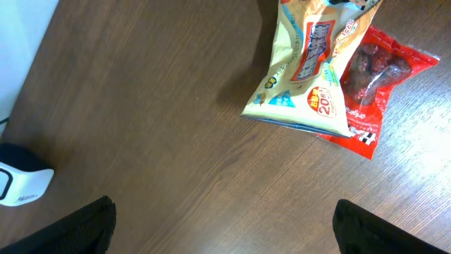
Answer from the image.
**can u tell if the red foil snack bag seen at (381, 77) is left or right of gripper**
Right

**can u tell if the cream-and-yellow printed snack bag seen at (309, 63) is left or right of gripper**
Right

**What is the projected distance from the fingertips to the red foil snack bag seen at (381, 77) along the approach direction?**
22 centimeters

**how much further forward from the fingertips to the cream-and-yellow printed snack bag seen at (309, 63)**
22 centimeters

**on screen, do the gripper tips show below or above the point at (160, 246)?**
Above

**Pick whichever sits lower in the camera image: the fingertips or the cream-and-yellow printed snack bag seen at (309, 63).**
The fingertips

